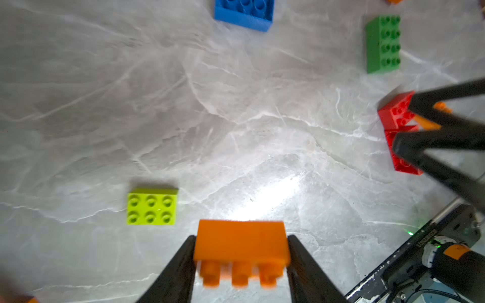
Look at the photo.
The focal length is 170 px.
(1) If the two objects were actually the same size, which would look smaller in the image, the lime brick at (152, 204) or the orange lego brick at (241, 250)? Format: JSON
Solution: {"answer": "the lime brick"}
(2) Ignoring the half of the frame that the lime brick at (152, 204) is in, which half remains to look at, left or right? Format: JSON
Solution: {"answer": "right"}
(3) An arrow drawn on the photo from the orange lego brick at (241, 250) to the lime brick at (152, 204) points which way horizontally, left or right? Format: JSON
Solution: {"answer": "left"}
